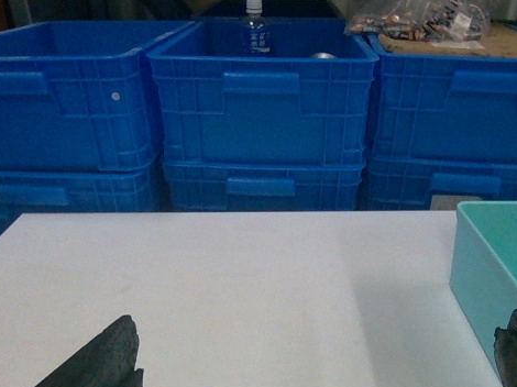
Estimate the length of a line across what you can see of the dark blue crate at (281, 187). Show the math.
Real size ≈ 29.4 cm
Opposite edges: (169, 186), (357, 188)
Size in the image = √((357 − 169)² + (188 − 186)²) = 188 px
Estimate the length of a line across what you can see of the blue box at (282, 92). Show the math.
Real size ≈ 29.0 cm
Opposite edges: (159, 92), (367, 93)
Size in the image = √((367 − 159)² + (93 − 92)²) = 208 px
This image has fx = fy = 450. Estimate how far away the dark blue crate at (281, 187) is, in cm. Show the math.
Distance from the camera = focal length × real size / size in the image = 450 × 29.4 / 188 = 70.4 cm
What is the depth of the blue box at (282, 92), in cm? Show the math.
Distance from the camera = focal length × real size / size in the image = 450 × 29.0 / 208 = 62.7 cm
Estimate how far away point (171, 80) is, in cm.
61.0
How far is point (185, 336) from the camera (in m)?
0.438
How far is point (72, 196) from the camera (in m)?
0.647
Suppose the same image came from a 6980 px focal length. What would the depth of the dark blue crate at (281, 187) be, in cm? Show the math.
Distance from the camera = focal length × real size / size in the image = 6980 × 29.4 / 188 = 1091.6 cm
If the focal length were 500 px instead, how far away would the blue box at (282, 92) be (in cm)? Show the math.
Distance from the camera = focal length × real size / size in the image = 500 × 29.0 / 208 = 69.7 cm
